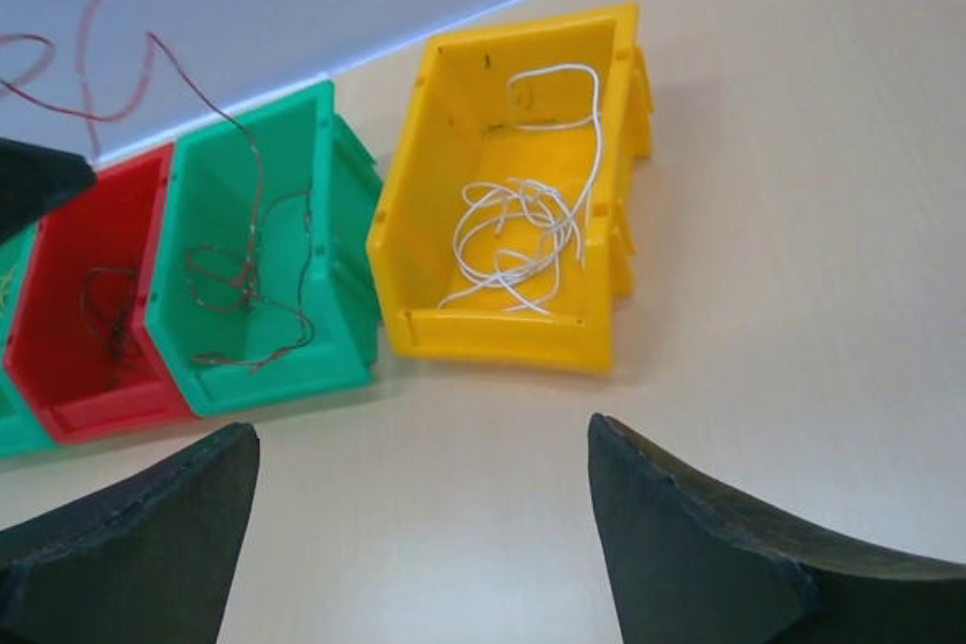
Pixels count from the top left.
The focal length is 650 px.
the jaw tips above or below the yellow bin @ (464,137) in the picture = Below
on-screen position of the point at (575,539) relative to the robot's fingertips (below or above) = Below
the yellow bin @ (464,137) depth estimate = 0.394 m
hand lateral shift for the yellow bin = Right by 0.019 m
